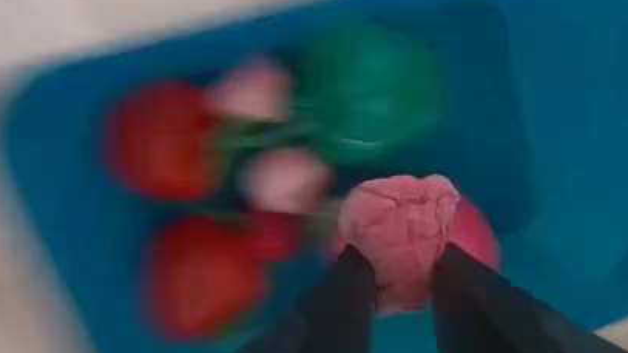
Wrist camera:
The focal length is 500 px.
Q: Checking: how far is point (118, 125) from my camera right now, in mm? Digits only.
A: 162
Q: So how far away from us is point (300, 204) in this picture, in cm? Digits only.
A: 18
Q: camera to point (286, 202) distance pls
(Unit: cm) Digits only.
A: 18
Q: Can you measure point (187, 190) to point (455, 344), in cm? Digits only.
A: 11
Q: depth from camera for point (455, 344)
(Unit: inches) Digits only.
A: 3
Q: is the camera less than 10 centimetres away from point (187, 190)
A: Nope
